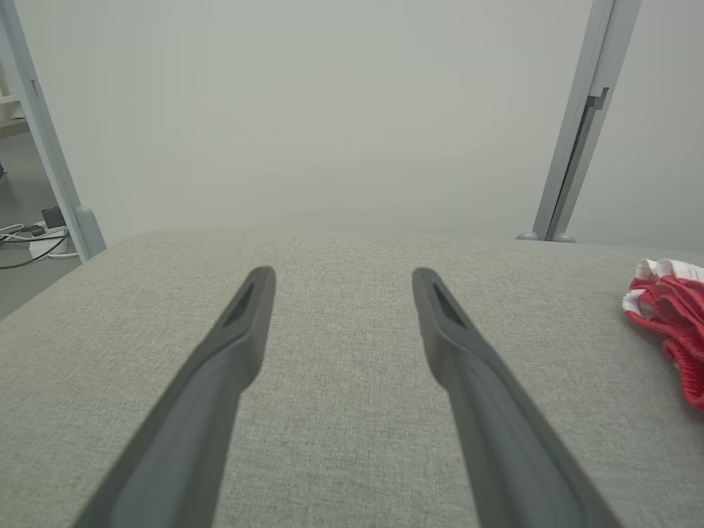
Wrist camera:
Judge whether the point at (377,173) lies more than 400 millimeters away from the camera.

Yes.

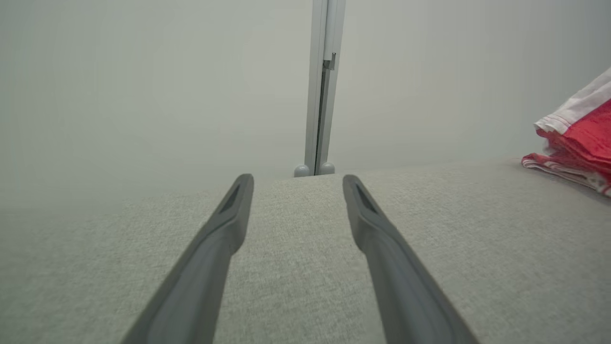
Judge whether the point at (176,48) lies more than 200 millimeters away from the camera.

Yes.

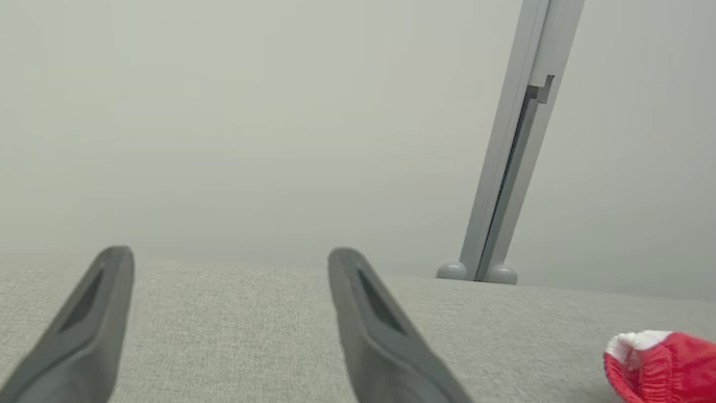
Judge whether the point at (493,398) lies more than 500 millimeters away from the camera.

No.

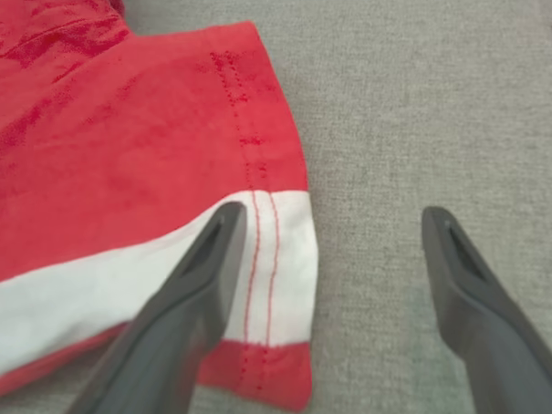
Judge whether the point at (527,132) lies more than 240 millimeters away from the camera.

No.

